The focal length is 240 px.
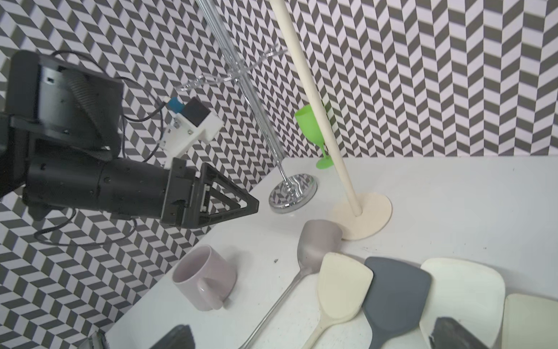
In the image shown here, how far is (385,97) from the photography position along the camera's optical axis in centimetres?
55.2

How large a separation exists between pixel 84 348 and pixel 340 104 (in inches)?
32.37

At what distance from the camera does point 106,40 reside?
622mm

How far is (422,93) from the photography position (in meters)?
0.497

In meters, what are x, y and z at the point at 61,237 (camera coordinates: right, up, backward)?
(-0.491, -0.136, -0.571)

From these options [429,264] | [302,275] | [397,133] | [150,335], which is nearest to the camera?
[429,264]

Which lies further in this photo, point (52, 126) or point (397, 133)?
point (397, 133)

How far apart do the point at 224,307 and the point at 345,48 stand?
1.877ft

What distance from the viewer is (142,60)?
673 mm

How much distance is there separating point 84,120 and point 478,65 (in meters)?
0.568

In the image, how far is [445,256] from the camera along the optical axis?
348mm

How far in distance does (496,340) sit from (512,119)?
36.9cm

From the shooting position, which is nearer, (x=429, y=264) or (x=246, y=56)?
(x=429, y=264)

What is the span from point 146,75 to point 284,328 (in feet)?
2.191

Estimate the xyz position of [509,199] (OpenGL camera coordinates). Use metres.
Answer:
(0.386, -0.038, -0.378)

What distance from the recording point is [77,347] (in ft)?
1.924

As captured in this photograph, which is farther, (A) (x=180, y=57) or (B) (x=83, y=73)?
(A) (x=180, y=57)

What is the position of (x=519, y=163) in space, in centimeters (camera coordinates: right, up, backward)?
(45.4, 2.1, -42.8)

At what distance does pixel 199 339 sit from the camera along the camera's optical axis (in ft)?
1.397

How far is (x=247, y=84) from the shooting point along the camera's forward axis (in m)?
0.844

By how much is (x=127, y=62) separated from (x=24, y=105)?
1.658 ft

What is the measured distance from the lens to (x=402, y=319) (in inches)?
11.31

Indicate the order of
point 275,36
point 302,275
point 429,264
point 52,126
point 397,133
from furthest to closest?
point 275,36, point 397,133, point 302,275, point 429,264, point 52,126
